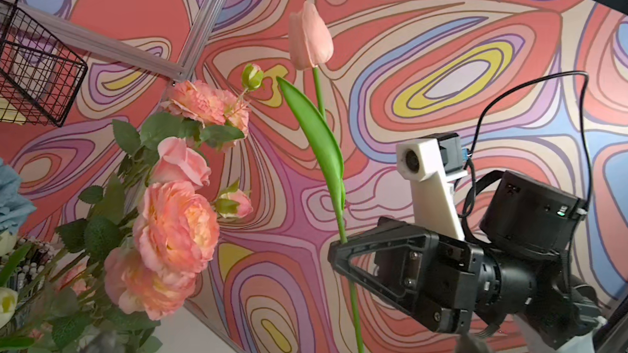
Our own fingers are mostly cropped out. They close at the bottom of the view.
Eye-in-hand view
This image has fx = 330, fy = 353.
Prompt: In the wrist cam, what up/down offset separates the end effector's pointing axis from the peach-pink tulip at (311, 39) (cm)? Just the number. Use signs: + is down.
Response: -5.2

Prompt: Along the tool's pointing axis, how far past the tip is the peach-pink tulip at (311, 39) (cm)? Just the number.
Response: 20.0

